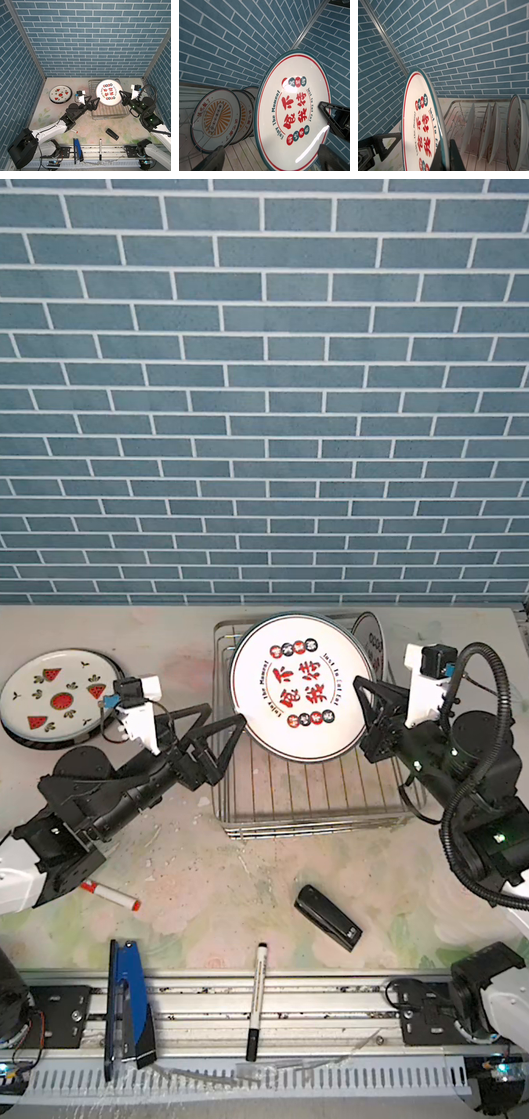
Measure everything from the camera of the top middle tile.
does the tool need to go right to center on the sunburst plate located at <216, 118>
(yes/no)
no
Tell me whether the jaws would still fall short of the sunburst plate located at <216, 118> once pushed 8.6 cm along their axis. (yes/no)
yes
